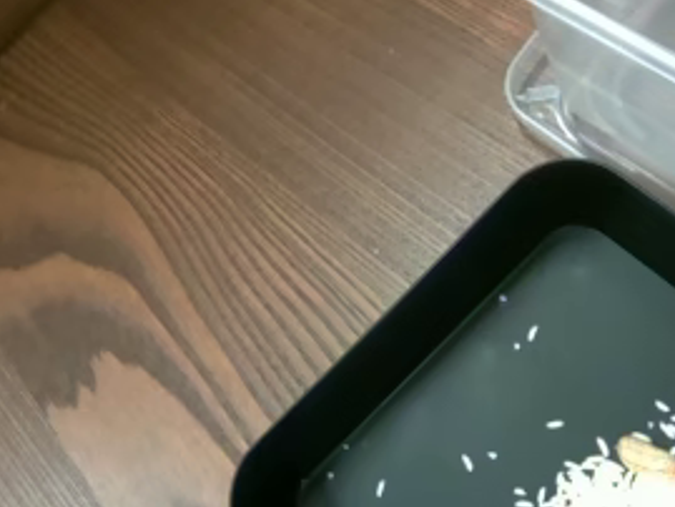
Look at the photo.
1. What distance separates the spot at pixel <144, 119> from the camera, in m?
0.434 m
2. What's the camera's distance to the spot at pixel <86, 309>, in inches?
15.8 in
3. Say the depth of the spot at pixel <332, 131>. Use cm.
39.0 cm
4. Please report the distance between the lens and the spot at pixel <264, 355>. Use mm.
359 mm
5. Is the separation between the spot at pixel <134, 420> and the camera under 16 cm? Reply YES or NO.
NO
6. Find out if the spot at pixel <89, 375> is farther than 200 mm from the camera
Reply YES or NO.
YES
